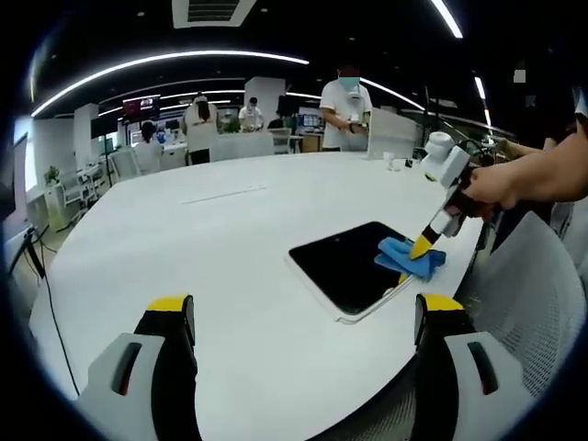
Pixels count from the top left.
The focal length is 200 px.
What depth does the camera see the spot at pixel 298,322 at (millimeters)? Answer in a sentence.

The camera sees the spot at pixel 298,322 at a depth of 213 mm.

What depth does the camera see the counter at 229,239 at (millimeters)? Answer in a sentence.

The camera sees the counter at 229,239 at a depth of 371 mm.

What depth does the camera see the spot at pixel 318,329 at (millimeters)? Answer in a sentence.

The camera sees the spot at pixel 318,329 at a depth of 204 mm.

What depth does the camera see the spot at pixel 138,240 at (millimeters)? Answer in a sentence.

The camera sees the spot at pixel 138,240 at a depth of 342 mm.

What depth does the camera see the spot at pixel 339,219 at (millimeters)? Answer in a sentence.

The camera sees the spot at pixel 339,219 at a depth of 459 mm.

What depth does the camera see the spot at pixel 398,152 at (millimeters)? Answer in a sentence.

The camera sees the spot at pixel 398,152 at a depth of 1473 mm.

